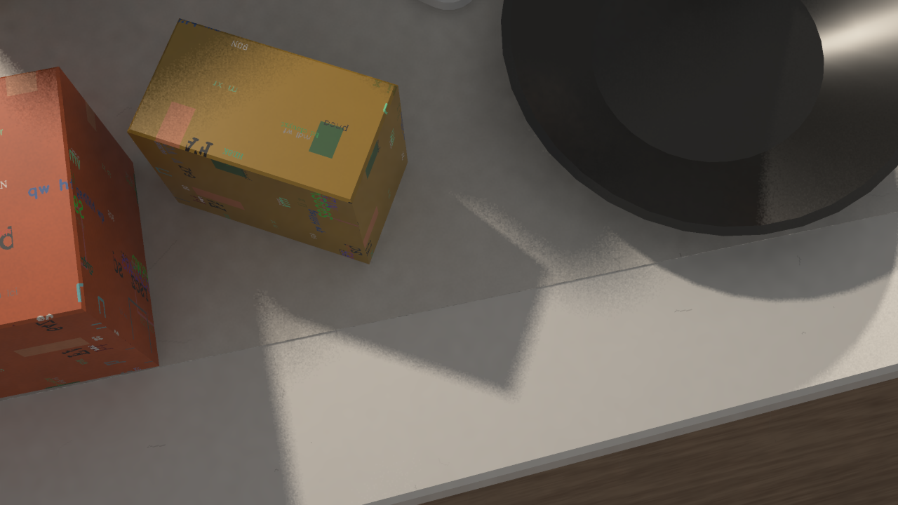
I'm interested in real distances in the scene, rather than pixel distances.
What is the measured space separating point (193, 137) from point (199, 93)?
0.043 feet

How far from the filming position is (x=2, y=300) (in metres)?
0.28

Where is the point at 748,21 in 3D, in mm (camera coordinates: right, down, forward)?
(102, -79, 374)

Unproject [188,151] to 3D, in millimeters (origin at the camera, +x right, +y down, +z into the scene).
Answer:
(-72, -28, 303)

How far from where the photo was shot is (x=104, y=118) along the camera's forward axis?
1.215 feet

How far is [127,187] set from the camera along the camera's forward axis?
1.146ft

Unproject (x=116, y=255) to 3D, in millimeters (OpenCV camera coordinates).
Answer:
(-97, 1, 319)

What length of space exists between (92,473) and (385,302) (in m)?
0.10

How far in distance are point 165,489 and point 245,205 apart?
90mm

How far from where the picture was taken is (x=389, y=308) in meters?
0.35

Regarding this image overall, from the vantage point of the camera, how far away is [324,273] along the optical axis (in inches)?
13.91

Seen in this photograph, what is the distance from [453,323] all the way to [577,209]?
56 mm

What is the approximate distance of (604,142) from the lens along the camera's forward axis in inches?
13.93

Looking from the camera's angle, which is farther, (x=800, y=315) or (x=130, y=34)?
(x=130, y=34)

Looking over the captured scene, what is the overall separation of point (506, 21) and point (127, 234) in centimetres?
13.7

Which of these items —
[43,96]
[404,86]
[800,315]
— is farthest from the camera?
[404,86]

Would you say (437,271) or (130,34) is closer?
(437,271)

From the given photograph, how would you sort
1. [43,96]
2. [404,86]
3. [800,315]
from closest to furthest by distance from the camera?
1. [43,96]
2. [800,315]
3. [404,86]

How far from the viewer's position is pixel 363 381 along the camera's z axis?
13.53 inches

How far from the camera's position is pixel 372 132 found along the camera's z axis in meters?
0.30

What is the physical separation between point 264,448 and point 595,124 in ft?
0.48

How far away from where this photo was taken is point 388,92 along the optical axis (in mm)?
307
